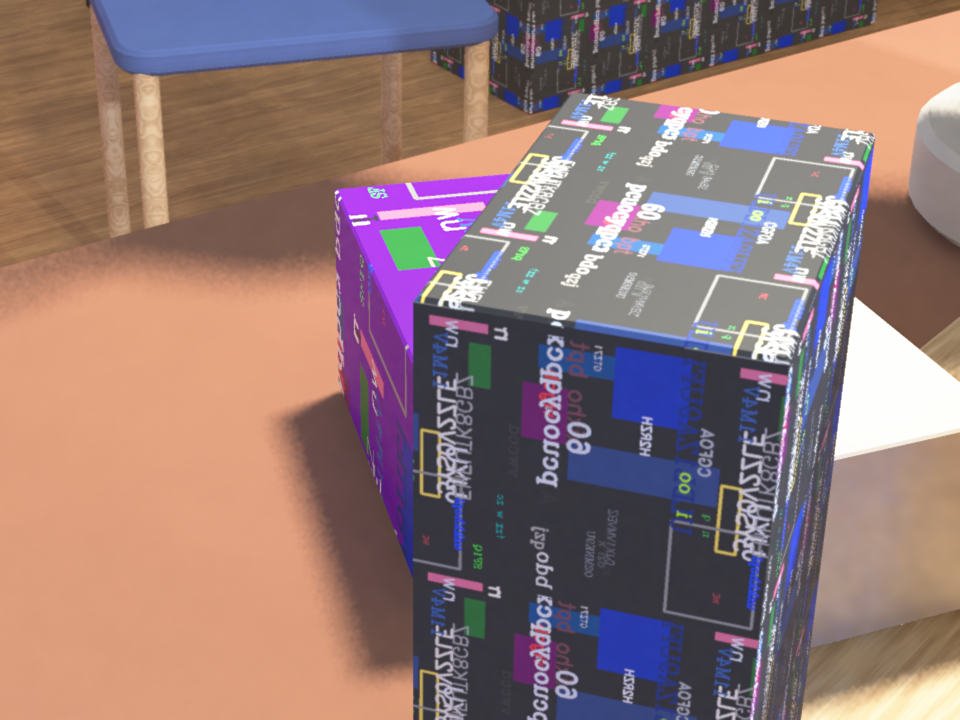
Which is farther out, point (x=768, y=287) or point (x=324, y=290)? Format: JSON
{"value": "point (x=324, y=290)"}
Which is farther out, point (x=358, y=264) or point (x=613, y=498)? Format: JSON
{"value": "point (x=358, y=264)"}
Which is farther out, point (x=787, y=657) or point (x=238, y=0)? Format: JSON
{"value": "point (x=238, y=0)"}
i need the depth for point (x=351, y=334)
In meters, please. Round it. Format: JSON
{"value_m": 0.61}
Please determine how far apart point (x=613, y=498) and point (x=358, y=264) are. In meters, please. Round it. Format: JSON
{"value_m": 0.27}
